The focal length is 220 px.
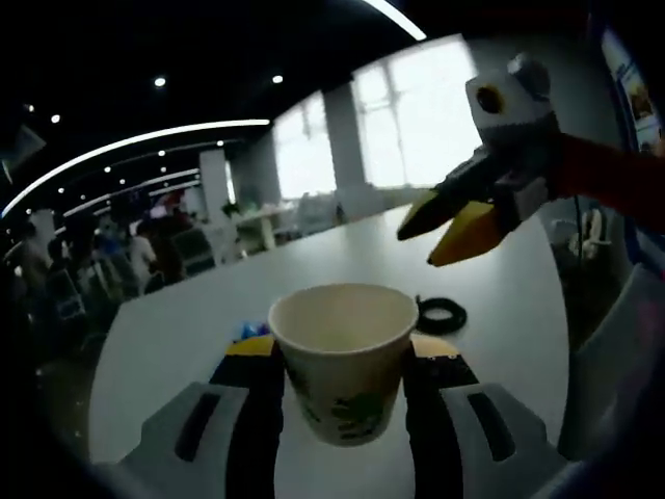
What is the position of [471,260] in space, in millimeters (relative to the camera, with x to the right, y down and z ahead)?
(409, 54, 611)

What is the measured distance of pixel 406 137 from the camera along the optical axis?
2312 millimetres

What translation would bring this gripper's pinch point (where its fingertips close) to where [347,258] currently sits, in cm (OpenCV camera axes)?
(2.4, 0.5, 69.3)

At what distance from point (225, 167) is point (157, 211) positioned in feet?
7.079

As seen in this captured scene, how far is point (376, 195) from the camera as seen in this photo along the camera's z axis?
181.4cm

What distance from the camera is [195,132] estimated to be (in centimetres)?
367.0

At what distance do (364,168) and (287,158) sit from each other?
1.939 m

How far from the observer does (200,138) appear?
3.841 m

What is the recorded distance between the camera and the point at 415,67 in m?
1.873

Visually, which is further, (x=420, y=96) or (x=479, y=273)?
(x=420, y=96)

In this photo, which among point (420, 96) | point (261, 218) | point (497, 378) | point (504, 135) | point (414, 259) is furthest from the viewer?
point (261, 218)

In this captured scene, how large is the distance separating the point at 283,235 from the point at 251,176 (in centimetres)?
325.3

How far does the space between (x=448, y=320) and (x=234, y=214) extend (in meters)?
3.538

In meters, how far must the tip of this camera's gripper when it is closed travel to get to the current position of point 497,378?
0.278

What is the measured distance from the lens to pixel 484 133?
0.491ft

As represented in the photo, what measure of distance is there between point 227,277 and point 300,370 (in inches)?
32.95

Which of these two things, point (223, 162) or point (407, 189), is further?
point (223, 162)

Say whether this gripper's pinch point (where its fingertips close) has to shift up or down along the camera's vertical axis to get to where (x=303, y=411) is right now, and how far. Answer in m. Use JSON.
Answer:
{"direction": "down", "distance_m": 0.040}

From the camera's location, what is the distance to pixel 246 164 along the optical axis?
529.0cm

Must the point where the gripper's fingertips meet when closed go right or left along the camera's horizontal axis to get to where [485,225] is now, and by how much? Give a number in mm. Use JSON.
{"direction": "right", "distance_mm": 83}

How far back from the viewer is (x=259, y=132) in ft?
15.074

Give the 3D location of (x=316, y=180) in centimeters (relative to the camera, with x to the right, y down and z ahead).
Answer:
(-43.6, -108.2, 367.4)

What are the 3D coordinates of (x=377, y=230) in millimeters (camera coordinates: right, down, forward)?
(195, -72, 1190)

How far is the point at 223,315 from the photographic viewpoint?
49.7cm

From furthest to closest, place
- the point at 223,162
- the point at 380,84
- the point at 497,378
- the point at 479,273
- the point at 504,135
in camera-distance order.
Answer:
the point at 223,162 > the point at 380,84 > the point at 479,273 > the point at 497,378 > the point at 504,135

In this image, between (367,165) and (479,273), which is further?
(367,165)

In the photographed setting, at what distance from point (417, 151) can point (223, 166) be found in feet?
15.629
